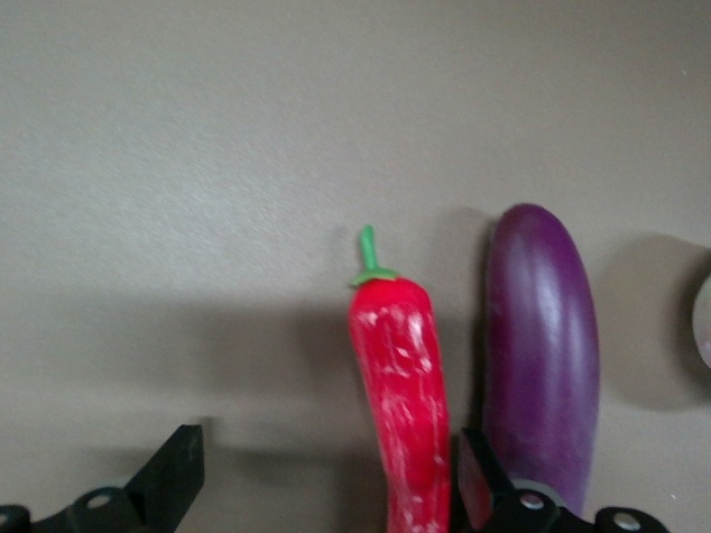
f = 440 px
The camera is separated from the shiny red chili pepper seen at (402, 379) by fourteen centimetres.
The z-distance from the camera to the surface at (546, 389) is fourteen centimetres.
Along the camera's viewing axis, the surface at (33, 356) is fifteen centimetres out.
